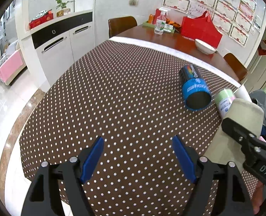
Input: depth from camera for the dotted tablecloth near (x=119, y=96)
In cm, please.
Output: 24.2
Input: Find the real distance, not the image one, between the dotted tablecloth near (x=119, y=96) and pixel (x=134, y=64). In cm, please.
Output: 14.1
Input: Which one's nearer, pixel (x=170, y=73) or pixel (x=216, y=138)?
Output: pixel (x=216, y=138)
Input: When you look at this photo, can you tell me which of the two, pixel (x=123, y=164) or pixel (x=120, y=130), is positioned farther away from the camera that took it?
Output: pixel (x=120, y=130)
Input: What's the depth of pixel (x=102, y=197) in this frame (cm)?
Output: 12.0
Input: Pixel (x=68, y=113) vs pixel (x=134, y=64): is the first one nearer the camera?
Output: yep
